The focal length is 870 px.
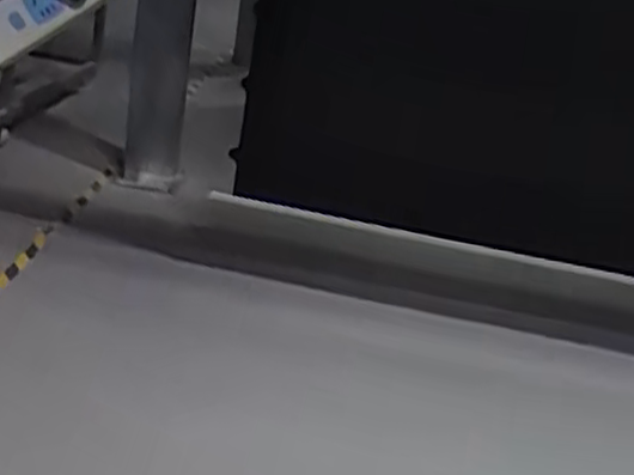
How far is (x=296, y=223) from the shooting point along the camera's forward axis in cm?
248.1

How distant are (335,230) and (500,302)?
718 mm

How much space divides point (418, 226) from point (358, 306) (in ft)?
0.96

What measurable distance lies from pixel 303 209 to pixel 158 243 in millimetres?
505

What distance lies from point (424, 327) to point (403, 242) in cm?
37.2

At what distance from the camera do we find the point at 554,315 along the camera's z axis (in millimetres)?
2785

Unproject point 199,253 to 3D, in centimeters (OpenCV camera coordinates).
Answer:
(-35.2, 4.6, 259.4)

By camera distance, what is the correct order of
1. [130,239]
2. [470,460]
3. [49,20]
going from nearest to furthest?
[49,20] → [470,460] → [130,239]

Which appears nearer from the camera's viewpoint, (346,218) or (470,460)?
(470,460)

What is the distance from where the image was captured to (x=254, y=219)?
2577 mm

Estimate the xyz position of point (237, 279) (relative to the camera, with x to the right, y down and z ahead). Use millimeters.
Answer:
(-251, 132, 2750)

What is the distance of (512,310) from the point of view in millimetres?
2792

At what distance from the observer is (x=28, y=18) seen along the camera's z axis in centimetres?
86.4

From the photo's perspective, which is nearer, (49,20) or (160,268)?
(49,20)

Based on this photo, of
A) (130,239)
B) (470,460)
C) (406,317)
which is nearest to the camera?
(470,460)

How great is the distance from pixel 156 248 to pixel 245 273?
11.60 inches

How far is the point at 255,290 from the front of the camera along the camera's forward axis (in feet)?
8.99

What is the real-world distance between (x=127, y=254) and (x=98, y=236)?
18.4 centimetres

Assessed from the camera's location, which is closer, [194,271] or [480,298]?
[194,271]

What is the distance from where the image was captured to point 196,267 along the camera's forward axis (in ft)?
8.52

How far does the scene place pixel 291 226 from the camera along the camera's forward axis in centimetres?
250.8

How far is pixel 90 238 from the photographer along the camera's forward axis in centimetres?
269.9

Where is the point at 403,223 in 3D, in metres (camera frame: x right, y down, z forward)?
(0.247, -0.041, 2.492)
